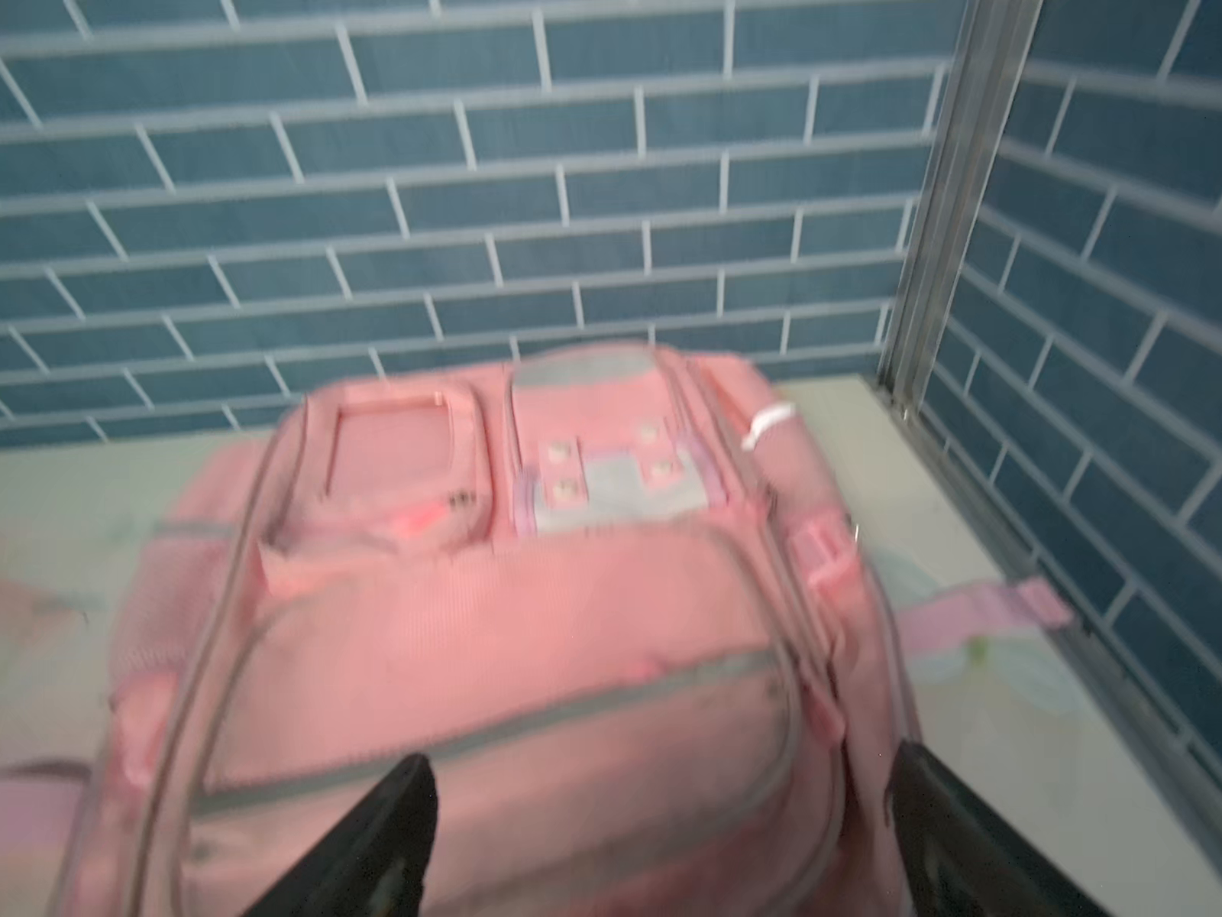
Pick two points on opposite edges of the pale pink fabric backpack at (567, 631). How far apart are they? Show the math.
Physical size ~ 35.2 cm
Endpoints: (119, 631), (892, 631)
Size in pixels = 892 - 119 = 773 px
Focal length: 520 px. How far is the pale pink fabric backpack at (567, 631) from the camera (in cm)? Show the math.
Distance from the camera = focal length * physical size / size in pixels = 520 * 35.2 / 773 = 23.7 cm
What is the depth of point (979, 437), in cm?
42.1
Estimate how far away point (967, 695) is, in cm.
25.8
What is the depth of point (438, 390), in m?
0.367
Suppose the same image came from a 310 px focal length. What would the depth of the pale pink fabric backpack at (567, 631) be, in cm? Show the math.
Distance from the camera = focal length * physical size / size in pixels = 310 * 35.2 / 773 = 14.1 cm
